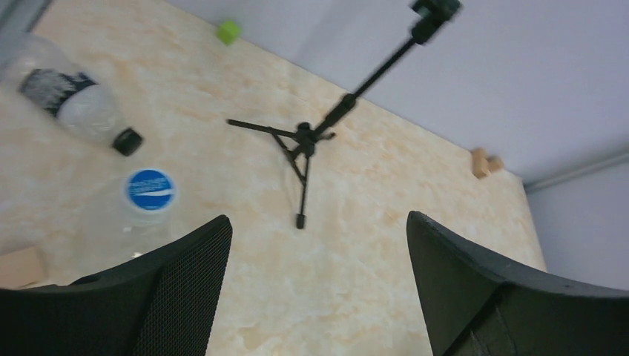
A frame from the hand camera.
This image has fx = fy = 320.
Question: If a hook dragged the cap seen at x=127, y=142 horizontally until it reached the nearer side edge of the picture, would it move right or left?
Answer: Left

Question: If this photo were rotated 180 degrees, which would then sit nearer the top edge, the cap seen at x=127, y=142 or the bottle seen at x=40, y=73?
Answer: The cap

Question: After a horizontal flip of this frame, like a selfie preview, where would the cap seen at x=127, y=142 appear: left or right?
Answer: Right

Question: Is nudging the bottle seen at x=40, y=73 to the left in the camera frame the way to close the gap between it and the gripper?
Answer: No

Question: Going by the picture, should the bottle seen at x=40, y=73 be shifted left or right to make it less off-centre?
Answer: Right

